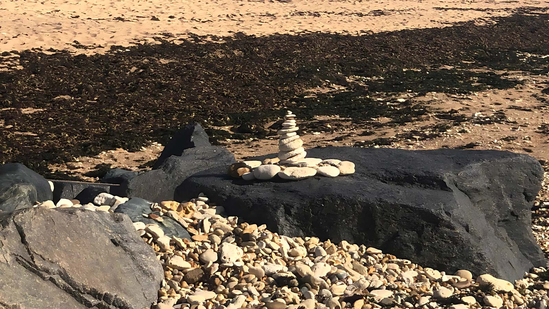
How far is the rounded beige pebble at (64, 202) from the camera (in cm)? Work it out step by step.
Edges: (55, 204), (73, 204)
Actual size ≈ 17.1 cm
Size in pixels = 73 - 55 = 18 px
Focal length ≈ 610 px
Distance from the camera = focal length * actual size / size in pixels = 610 * 17.1 / 18 = 579.5 cm
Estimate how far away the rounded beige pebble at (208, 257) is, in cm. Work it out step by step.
Edges: (198, 256), (217, 256)
Actual size ≈ 14.9 cm
Size in pixels = 217 - 198 = 19 px
Distance from the camera = focal length * actual size / size in pixels = 610 * 14.9 / 19 = 478.4 cm
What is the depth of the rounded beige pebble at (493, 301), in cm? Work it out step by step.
Edges: (483, 301), (503, 302)
Actual size ≈ 15.0 cm
Size in pixels = sqrt((503 - 483)^2 + (302 - 301)^2) = 20 px
Distance from the camera = focal length * actual size / size in pixels = 610 * 15.0 / 20 = 457.5 cm
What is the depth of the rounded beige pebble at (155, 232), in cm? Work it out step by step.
Edges: (147, 225), (162, 236)
Actual size ≈ 15.2 cm
Size in pixels = sqrt((162 - 147)^2 + (236 - 225)^2) = 19 px
Distance from the camera = focal length * actual size / size in pixels = 610 * 15.2 / 19 = 488.0 cm
